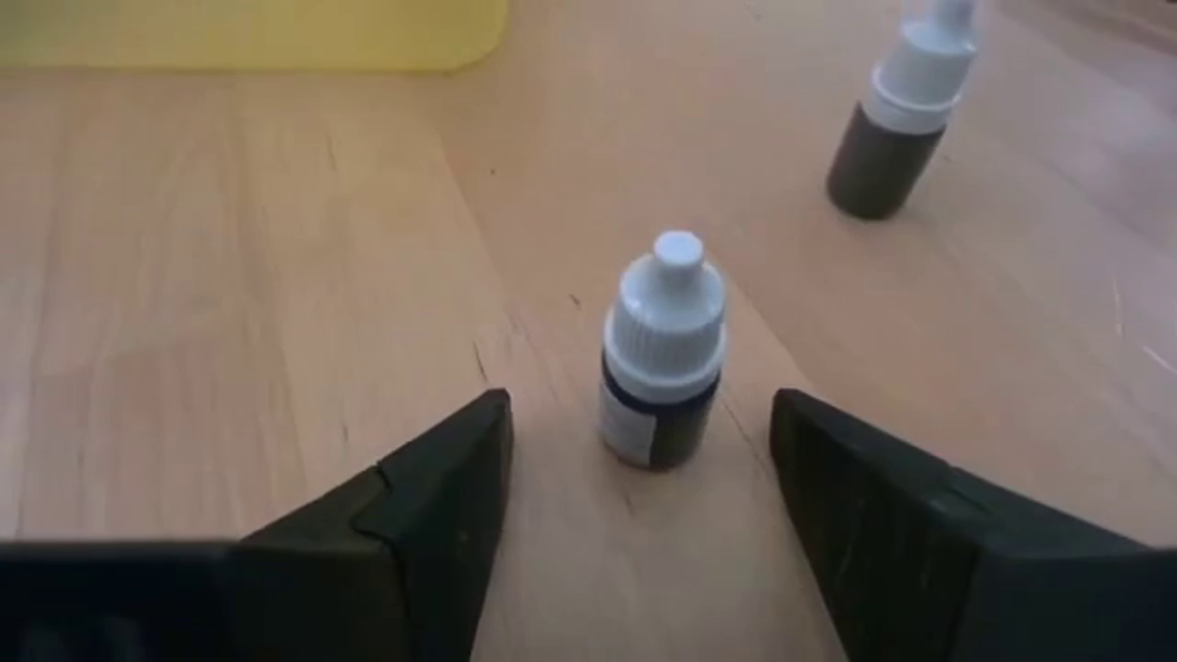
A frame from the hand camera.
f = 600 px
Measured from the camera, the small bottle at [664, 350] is 2.9 inches away.
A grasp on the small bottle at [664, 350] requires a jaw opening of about 0.6 inches.
